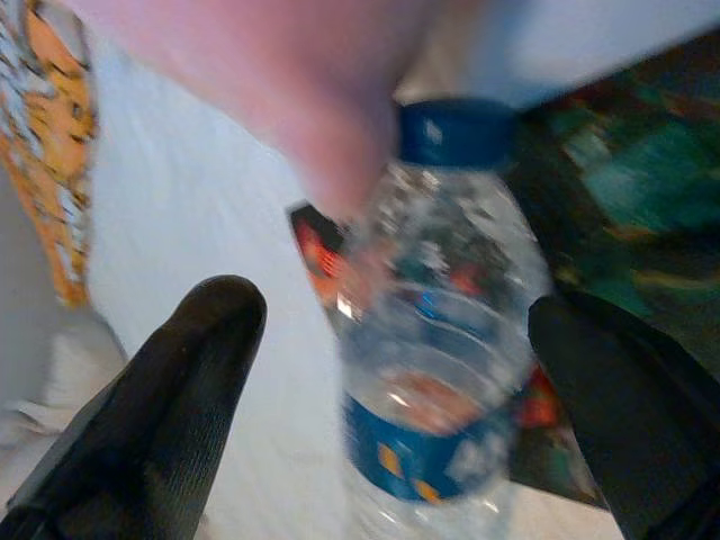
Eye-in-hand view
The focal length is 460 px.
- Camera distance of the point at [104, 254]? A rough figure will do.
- 78 centimeters
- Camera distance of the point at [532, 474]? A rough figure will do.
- 18 centimeters
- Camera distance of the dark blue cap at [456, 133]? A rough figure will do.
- 10 centimeters
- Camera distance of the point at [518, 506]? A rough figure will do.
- 20 centimeters
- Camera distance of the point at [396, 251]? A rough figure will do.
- 11 centimeters
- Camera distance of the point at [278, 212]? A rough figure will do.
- 26 centimeters
